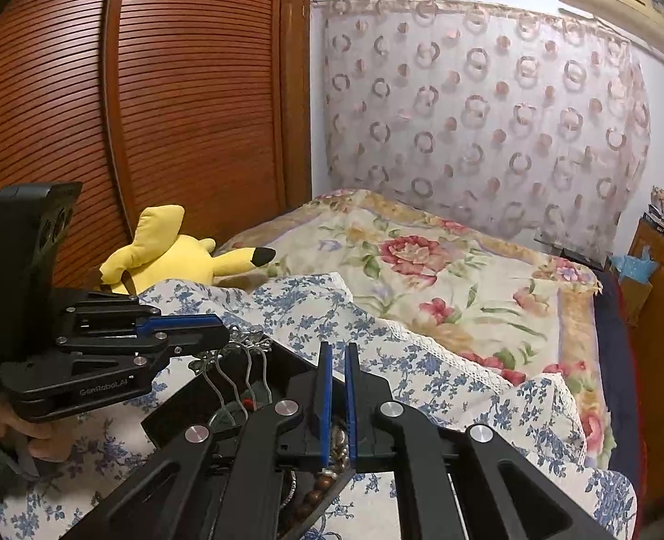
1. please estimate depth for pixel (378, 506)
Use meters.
approximately 0.15 meters
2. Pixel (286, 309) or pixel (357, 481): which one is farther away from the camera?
pixel (286, 309)
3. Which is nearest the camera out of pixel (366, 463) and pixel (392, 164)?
pixel (366, 463)
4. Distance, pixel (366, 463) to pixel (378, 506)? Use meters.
approximately 0.15 meters
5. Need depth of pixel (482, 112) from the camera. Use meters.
approximately 1.40 meters
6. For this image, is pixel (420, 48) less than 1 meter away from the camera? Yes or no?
no
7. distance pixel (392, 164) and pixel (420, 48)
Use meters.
approximately 0.88 meters
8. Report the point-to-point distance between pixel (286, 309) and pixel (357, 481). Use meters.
approximately 0.51 meters
